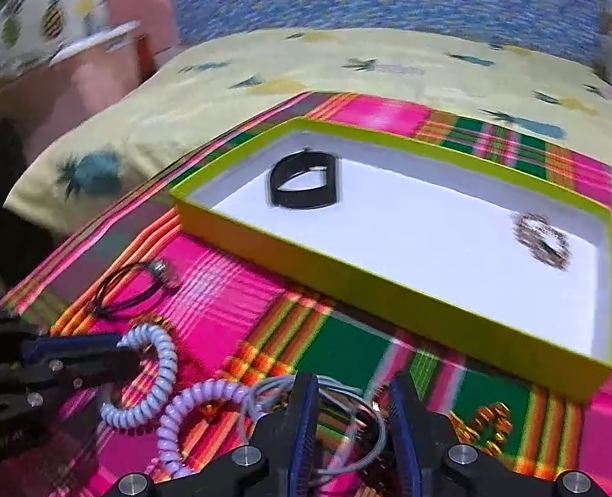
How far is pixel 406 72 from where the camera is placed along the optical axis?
852 millimetres

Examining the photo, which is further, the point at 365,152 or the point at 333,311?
the point at 365,152

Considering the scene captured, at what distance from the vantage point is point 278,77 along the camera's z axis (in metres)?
0.833

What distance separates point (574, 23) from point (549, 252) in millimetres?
1524

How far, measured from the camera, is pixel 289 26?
4.244 ft

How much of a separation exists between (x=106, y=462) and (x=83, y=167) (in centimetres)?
62.4

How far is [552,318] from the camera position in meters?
0.179

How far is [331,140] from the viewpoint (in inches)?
12.92

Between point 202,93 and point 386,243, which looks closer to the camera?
point 386,243

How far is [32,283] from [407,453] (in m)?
0.288

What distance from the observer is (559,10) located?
3.327 feet

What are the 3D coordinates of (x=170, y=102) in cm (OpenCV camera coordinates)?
(-29.5, -31.7, 73.6)

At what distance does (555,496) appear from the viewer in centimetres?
5.1

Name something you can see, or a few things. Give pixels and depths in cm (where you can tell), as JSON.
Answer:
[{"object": "black watch band", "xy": [302, 181]}, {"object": "lilac spiral tie", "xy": [181, 411]}, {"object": "pale blue spiral hair tie", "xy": [151, 374]}, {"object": "grey bead", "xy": [132, 288], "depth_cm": 22.6}, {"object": "yellow-green tray", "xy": [390, 282], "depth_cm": 16.8}, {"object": "silver chain bracelet", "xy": [541, 242]}]

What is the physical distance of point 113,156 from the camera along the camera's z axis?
1.960 feet

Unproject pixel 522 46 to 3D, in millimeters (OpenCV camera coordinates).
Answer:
(817, -836, 1165)

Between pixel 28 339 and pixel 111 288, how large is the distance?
8.2 cm

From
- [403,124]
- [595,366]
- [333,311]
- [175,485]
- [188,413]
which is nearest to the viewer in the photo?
[175,485]
